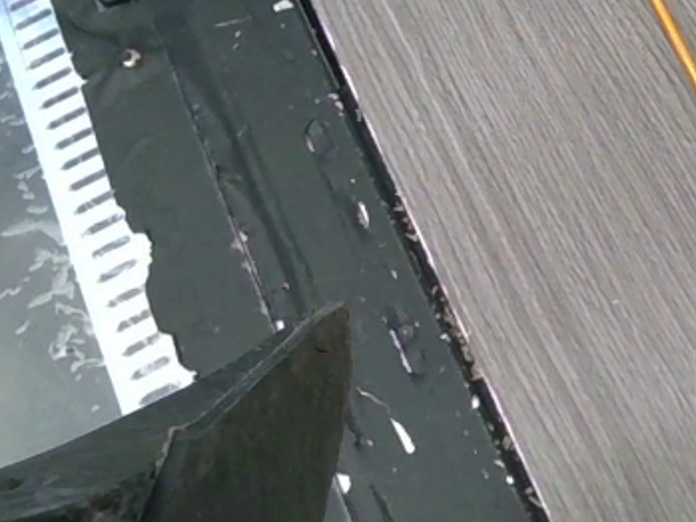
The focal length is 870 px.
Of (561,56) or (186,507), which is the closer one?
(186,507)

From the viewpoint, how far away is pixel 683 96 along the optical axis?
1.084 feet

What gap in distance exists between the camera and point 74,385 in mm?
368

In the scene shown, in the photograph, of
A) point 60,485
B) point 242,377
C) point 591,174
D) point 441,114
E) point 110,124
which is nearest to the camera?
point 60,485

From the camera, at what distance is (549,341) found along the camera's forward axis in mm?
321

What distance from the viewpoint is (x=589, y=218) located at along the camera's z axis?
32.8cm

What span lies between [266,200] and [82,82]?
0.105 metres

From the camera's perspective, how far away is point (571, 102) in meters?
0.343

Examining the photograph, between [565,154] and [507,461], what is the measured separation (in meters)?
0.123

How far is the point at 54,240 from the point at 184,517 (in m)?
0.321

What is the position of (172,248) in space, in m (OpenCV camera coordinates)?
(-0.069, -0.006, 0.373)

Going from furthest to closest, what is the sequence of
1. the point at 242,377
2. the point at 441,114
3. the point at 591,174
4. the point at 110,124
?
the point at 110,124, the point at 441,114, the point at 591,174, the point at 242,377

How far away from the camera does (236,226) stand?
1.206 ft

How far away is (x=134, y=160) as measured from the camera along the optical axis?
388mm

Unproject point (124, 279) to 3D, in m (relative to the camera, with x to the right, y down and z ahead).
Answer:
(-0.087, 0.007, 0.375)

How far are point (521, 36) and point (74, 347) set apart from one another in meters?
0.221

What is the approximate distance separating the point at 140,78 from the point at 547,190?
18.5 cm

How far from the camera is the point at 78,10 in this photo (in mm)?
418

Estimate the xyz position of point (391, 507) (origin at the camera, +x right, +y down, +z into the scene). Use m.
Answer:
(0.017, 0.090, 0.321)

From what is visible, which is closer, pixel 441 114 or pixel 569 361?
pixel 569 361

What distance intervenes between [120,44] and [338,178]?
4.75 inches

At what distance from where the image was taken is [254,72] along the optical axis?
388 millimetres

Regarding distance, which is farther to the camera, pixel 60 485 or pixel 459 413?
pixel 459 413
